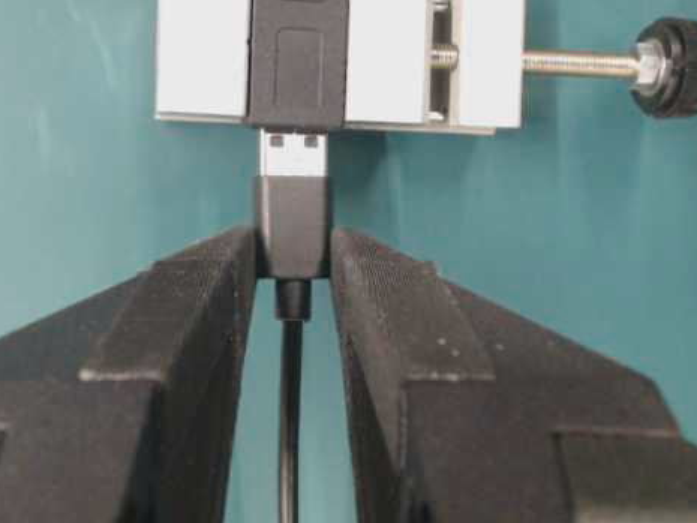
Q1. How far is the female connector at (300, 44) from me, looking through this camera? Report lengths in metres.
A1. The female connector at (300, 44) sits about 0.170 metres away.

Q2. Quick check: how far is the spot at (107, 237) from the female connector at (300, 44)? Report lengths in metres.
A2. About 0.052 metres, straight-line.

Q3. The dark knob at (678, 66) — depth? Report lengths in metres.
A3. I'd estimate 0.181 metres.

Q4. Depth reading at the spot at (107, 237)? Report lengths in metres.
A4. About 0.184 metres.

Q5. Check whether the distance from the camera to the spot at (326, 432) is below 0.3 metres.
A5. Yes.

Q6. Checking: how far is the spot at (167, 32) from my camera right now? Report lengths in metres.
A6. Roughly 0.166 metres from the viewpoint.

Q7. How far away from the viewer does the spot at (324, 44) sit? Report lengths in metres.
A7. I'd estimate 0.171 metres.

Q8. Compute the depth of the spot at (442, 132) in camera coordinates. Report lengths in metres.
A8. The camera is 0.183 metres from the spot at (442, 132).

